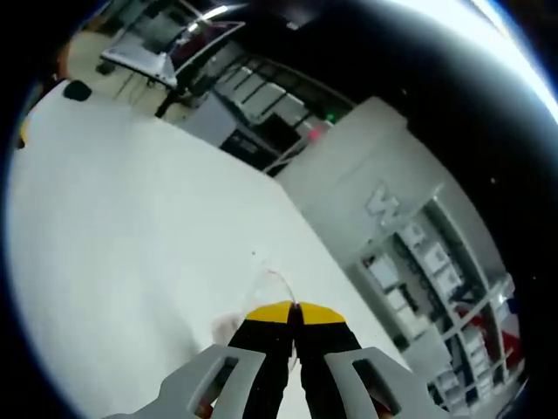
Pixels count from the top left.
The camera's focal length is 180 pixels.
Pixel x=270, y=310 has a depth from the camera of 0.09 metres.
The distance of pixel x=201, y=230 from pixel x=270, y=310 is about 0.28 metres.
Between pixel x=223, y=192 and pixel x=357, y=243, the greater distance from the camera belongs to pixel x=357, y=243.
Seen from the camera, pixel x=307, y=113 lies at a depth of 3.40 metres.
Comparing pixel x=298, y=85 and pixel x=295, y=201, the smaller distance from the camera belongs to pixel x=295, y=201.
